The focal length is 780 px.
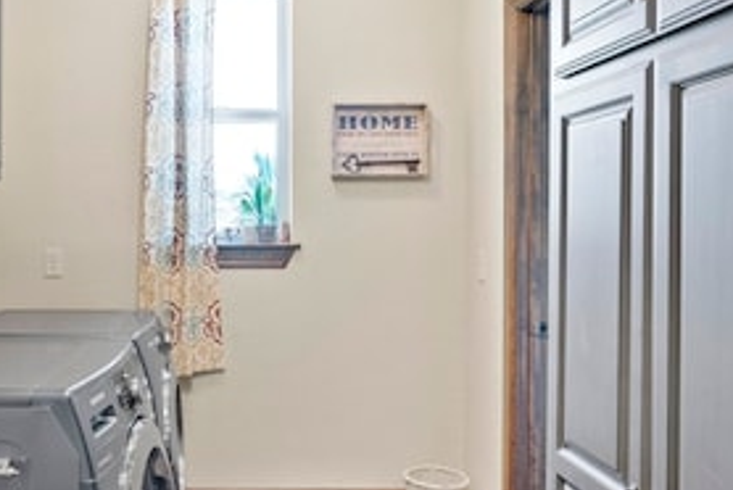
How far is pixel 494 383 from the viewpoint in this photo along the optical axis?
314cm

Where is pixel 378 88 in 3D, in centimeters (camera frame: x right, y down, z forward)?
(4, -69, 342)

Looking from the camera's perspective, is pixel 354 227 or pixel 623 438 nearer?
pixel 623 438

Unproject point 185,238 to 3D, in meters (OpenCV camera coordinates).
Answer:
(-0.77, -0.03, 3.19)

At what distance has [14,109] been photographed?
3173mm

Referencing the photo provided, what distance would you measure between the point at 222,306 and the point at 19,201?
1003mm

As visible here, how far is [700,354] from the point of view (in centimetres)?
110

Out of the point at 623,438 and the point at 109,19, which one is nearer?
the point at 623,438

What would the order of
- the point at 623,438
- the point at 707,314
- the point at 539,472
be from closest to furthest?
the point at 707,314
the point at 623,438
the point at 539,472

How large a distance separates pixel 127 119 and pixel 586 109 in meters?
2.34

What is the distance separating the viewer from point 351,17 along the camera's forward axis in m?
3.40

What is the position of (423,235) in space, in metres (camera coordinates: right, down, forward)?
(0.22, -0.05, 3.48)

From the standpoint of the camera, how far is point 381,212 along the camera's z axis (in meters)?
3.44

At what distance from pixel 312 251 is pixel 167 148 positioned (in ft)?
2.53

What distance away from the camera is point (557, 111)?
61.6 inches

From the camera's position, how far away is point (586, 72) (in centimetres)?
145

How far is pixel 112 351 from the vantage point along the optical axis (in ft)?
6.38

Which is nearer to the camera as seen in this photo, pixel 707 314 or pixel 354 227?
pixel 707 314

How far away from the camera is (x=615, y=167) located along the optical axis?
130cm

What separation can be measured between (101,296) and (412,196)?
1425mm

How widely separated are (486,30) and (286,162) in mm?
983

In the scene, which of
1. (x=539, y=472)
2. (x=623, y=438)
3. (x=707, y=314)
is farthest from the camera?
(x=539, y=472)

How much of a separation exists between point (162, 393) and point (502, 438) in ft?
4.22
